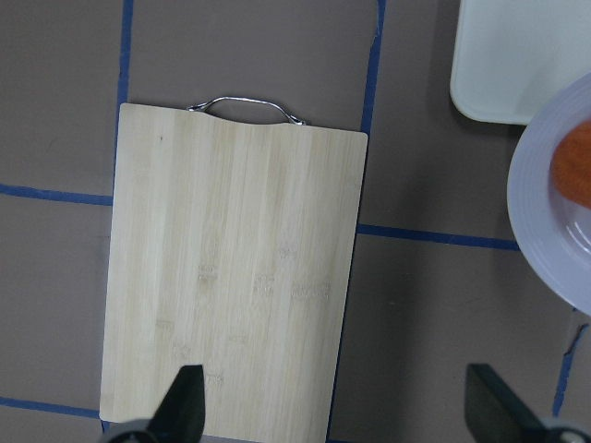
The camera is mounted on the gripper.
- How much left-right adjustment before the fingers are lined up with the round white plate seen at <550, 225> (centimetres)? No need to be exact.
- 20 centimetres to the right
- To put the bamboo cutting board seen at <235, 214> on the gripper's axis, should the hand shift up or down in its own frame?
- up
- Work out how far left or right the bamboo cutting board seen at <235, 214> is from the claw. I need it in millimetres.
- 77 millimetres to the left
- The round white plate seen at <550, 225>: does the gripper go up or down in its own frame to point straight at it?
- up
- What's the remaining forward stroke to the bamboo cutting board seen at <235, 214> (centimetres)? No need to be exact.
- 27 centimetres
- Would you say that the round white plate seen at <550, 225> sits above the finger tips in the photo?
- yes
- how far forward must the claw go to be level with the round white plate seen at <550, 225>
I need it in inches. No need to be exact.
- 8 inches
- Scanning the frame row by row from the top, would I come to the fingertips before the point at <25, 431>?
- yes
